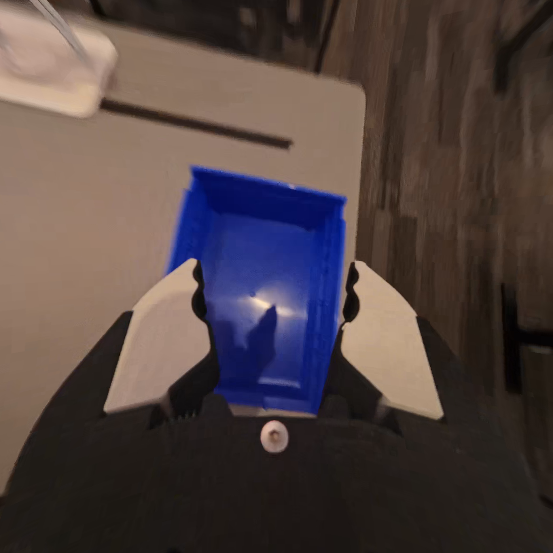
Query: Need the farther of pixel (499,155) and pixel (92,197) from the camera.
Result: pixel (499,155)
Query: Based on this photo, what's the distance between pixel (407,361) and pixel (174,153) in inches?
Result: 18.4
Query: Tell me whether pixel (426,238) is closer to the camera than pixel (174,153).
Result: No
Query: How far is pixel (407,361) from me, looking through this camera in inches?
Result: 2.8
